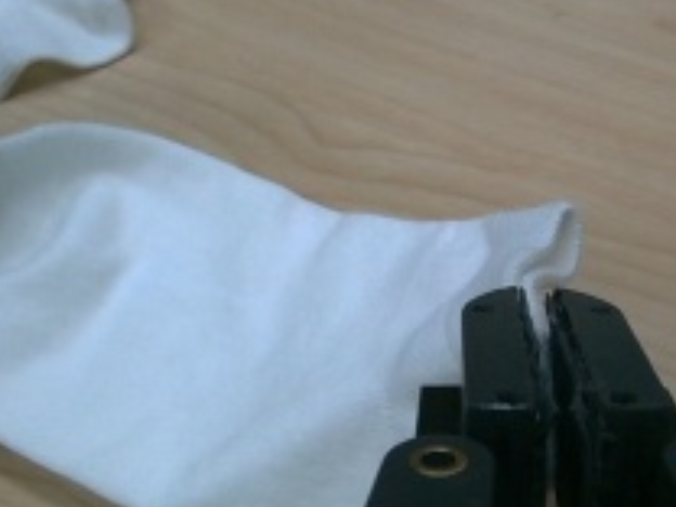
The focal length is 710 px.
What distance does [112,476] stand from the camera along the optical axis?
0.15 meters

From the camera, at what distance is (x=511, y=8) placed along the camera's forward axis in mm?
263

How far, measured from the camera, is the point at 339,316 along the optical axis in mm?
163

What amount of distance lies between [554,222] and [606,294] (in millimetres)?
46

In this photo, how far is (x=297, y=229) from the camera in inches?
7.18

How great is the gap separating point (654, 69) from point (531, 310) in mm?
148

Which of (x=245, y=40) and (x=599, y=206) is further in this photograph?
(x=245, y=40)

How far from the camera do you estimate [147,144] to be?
19.3cm

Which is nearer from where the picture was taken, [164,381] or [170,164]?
[164,381]

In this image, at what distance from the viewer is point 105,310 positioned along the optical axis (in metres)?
0.18

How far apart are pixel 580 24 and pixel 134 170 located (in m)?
0.16

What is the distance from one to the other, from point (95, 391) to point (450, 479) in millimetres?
122

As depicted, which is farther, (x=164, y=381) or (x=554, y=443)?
(x=164, y=381)

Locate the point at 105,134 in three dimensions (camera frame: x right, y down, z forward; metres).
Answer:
(-0.056, -0.029, 0.191)

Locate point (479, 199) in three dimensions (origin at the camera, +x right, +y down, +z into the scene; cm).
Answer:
(4.1, -1.6, 20.3)

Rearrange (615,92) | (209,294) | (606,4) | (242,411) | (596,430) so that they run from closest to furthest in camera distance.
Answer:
(596,430)
(242,411)
(209,294)
(615,92)
(606,4)

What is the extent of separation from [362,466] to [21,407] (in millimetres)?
83

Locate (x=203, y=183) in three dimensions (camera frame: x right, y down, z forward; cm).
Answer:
(-3.3, -1.7, 19.3)

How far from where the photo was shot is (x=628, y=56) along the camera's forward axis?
231mm

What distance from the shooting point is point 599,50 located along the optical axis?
236 mm

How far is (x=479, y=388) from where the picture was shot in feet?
0.26

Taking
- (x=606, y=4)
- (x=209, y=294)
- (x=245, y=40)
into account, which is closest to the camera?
(x=209, y=294)

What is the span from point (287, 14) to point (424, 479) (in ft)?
0.83
